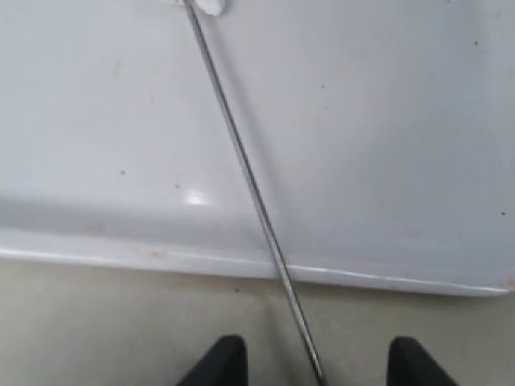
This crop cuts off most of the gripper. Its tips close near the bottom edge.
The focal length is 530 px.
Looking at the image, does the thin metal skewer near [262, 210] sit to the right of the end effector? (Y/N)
N.
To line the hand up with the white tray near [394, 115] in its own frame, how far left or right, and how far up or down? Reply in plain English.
It's 0.024 meters to the right and 0.047 meters up.
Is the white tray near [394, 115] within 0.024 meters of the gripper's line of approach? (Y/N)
N.
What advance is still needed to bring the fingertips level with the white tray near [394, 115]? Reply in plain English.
0.074 meters in the pointing direction.
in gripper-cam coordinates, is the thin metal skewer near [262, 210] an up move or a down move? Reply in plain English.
Camera frame says up.
